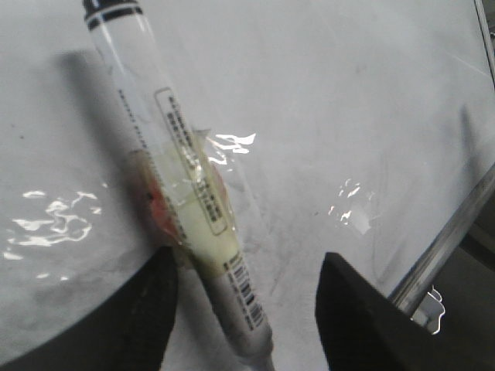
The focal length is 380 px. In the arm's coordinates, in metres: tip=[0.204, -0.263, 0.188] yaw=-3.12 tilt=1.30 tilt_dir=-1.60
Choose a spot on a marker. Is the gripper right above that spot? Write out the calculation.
Marker: at (117, 23)
Going straight down, the gripper lands at: (246, 278)
Gap right in the picture ~ -0.046 m
Gap up in the picture ~ 0.024 m
Picture right, in the arm's axes = (cos(yaw), sin(yaw)) = (cos(-3.12), sin(-3.12)) = (-1.000, -0.022)
Picture up, in the arm's axes = (-sin(yaw), cos(yaw)) = (0.022, -1.000)
Move = gap right * picture right + gap up * picture up = -0.046 * (-1.000, -0.022) + 0.024 * (0.022, -1.000) = (0.047, -0.023) m
Goal = tip + move = (0.204, -0.263) + (0.047, -0.023) = (0.251, -0.286) m
Length of the move = sqrt(0.047**2 + (-0.023)**2) = 0.052 m
Lined up (within 0.02 m)? 0.052 >= 0.02, so no
